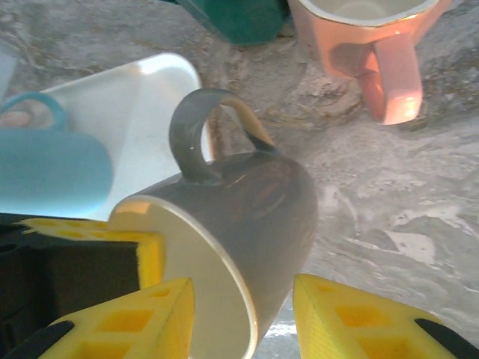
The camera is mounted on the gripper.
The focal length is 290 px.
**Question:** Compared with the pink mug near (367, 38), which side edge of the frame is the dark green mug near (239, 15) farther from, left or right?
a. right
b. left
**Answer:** a

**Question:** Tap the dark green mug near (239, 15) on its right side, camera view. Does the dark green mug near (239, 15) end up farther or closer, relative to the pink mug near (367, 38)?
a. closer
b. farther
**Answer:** b

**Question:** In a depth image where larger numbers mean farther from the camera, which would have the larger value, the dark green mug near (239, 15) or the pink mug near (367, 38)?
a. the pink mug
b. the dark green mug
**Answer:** b

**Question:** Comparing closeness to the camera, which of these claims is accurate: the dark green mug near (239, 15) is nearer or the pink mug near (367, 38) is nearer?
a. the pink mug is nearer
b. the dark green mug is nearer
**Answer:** a

